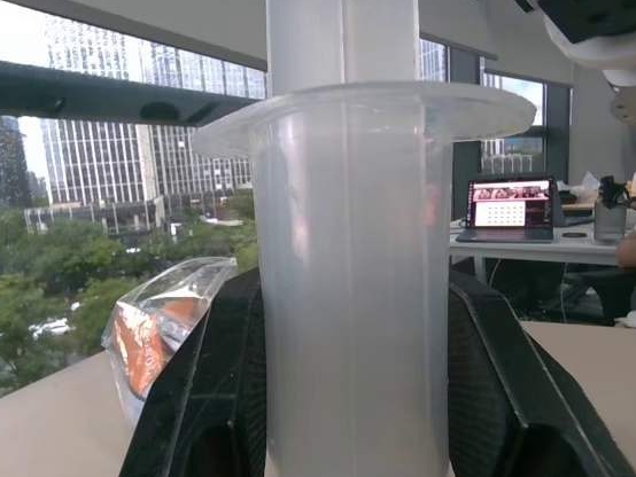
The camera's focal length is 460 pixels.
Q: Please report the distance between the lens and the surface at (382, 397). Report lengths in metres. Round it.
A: 0.07 metres
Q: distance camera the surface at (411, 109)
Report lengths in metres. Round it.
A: 0.07 metres
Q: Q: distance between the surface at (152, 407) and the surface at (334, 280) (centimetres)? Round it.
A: 3 centimetres
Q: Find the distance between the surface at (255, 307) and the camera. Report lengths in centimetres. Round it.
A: 8 centimetres
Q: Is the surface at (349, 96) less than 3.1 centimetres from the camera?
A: No
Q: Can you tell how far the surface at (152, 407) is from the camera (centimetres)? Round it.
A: 6 centimetres
